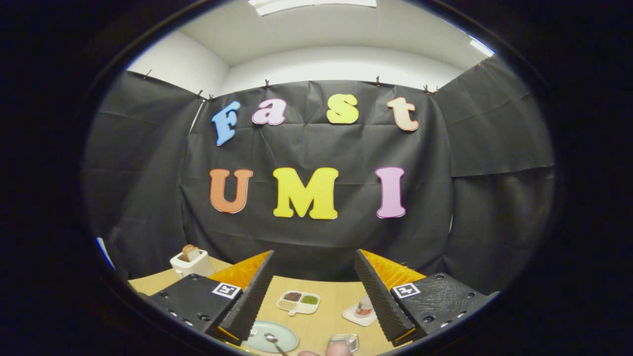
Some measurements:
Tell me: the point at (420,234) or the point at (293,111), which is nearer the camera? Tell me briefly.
the point at (420,234)
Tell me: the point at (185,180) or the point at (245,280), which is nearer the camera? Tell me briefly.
the point at (245,280)
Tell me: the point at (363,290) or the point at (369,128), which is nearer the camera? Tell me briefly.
the point at (363,290)
